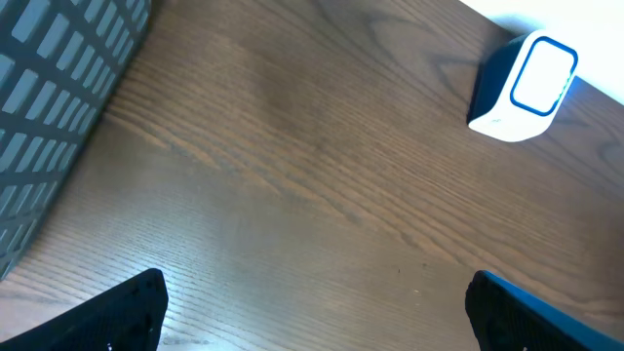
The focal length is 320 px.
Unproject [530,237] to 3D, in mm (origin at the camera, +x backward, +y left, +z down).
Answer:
(-474, -328, 92)

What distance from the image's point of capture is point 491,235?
1.495 ft

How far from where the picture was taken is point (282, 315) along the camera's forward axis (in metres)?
0.375

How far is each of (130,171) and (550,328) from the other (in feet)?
1.207

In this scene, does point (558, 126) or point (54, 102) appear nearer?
point (54, 102)

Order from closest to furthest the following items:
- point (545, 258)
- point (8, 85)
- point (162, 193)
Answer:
1. point (8, 85)
2. point (162, 193)
3. point (545, 258)

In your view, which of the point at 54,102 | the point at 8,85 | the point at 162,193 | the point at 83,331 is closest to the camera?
the point at 83,331

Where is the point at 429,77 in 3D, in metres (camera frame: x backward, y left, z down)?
(-0.435, -0.159, -0.136)

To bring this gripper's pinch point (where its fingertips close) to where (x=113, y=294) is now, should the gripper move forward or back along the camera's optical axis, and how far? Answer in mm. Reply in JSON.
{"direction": "back", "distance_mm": 18}

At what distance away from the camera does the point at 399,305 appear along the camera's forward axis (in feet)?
1.359

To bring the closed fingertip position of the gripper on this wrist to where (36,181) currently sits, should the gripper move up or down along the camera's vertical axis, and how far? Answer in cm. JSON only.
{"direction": "up", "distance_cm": 2.9}

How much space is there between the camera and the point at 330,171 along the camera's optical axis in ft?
1.294

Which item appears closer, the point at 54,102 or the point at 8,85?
the point at 8,85

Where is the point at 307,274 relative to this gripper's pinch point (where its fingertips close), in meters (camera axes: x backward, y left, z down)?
(-0.289, 0.007, 0.085)

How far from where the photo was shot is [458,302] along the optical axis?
438 millimetres

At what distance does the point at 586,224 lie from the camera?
19.83 inches

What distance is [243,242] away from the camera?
36.5 centimetres

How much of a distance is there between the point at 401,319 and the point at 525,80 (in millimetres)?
337

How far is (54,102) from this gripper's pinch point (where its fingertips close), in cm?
22.4

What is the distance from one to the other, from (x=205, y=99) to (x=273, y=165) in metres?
0.107

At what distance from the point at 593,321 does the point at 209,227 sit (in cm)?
60.9

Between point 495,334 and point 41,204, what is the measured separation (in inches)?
13.42

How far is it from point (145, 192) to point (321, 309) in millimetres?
244

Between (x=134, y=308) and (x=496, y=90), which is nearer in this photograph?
(x=134, y=308)

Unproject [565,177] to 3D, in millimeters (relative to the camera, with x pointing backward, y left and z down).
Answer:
(-495, -398, 3)

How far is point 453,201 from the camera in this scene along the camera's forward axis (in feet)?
1.443

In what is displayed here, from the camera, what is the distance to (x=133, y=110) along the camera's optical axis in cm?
33.8
